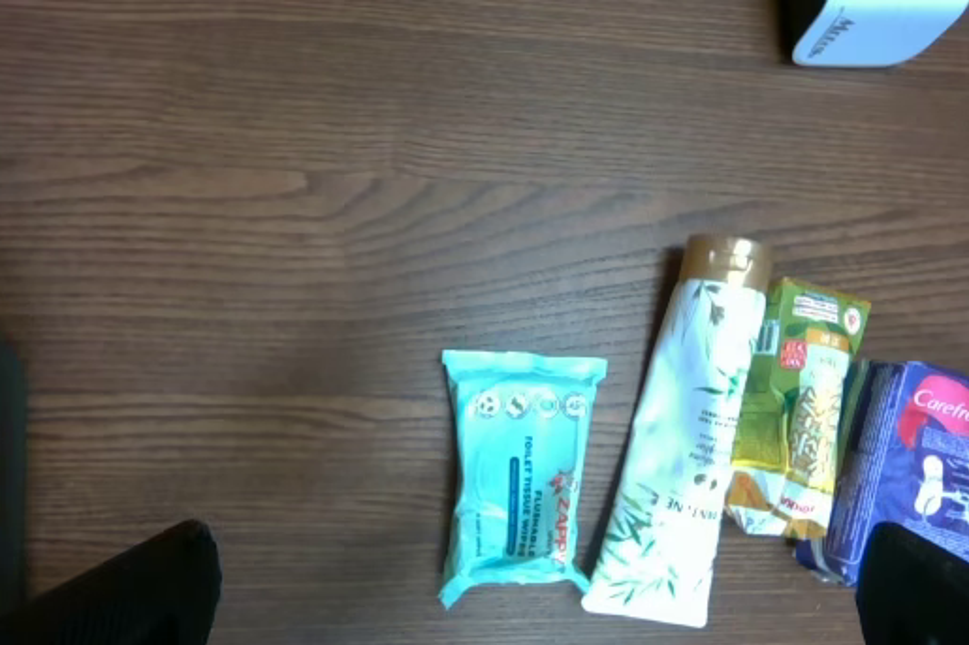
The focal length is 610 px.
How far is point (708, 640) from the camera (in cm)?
34.9
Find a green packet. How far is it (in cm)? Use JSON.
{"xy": [522, 395], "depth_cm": 32.0}
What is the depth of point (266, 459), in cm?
32.2
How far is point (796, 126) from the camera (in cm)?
38.3
